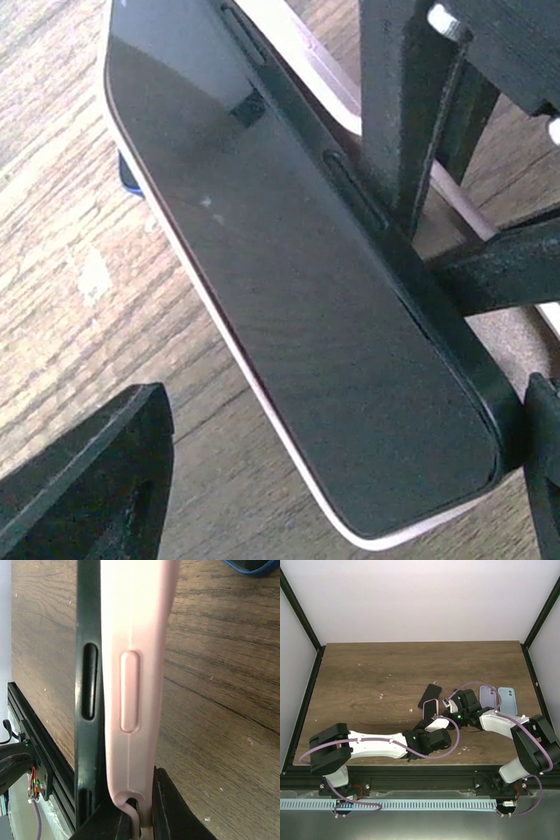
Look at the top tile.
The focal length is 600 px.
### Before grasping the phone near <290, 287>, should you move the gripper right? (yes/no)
no

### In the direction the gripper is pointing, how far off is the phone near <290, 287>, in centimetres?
around 3 centimetres

